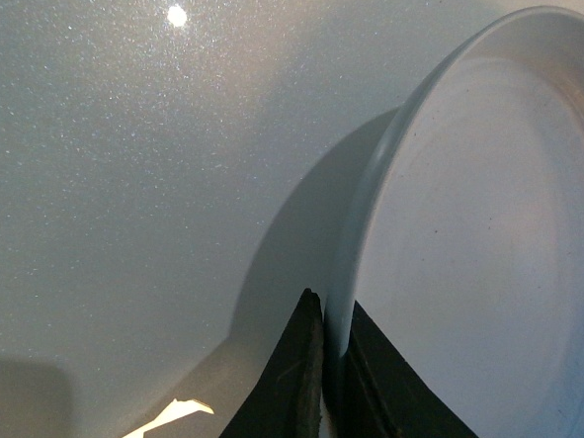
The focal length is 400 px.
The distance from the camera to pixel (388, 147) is 9.0cm.
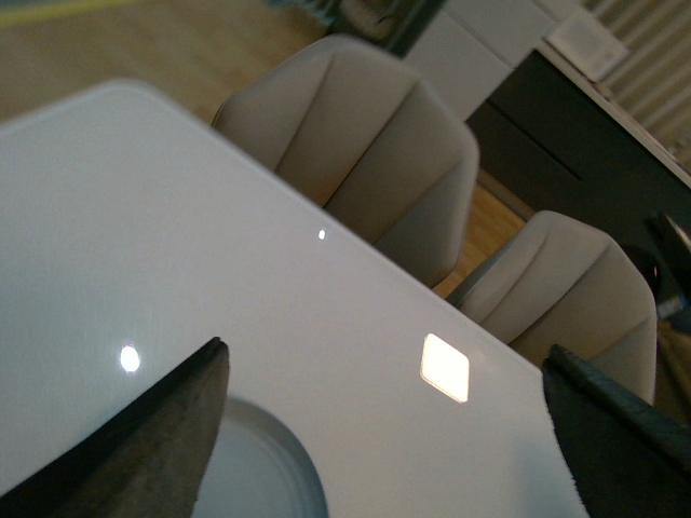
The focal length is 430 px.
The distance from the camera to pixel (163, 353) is 38.8cm.
